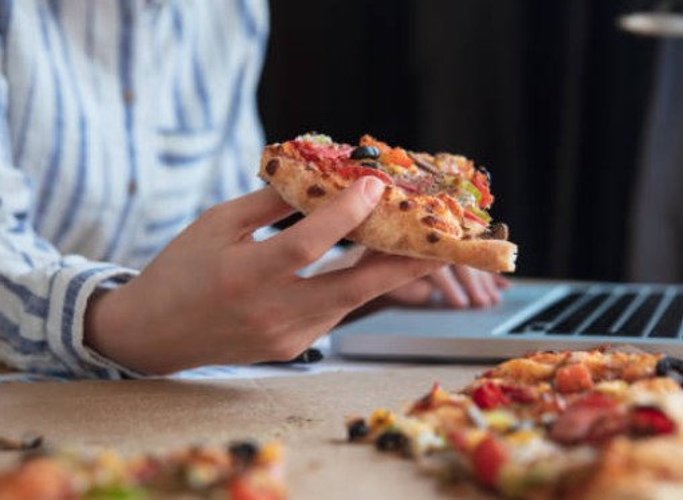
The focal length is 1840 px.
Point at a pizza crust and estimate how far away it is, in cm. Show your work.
Pixel: (385, 217)
Edges: (259, 169), (511, 268)
Size in pixels = sqrt((511 - 259)^2 + (268 - 169)^2) = 271 px
Real size: about 12.1 cm
Distance from the camera = focal length * real size / size in pixels = 1840 * 12.1 / 271 = 82.2 cm
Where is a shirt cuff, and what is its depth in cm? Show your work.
Pixel: (73, 318)
Edges: (81, 263), (83, 377)
Size in pixels = sqrt((83 - 81)^2 + (377 - 263)^2) = 114 px
Real size: about 5.7 cm
Distance from the camera = focal length * real size / size in pixels = 1840 * 5.7 / 114 = 92.0 cm
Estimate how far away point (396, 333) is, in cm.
97.9
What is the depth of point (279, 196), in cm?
83.6
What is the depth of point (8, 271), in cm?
94.4
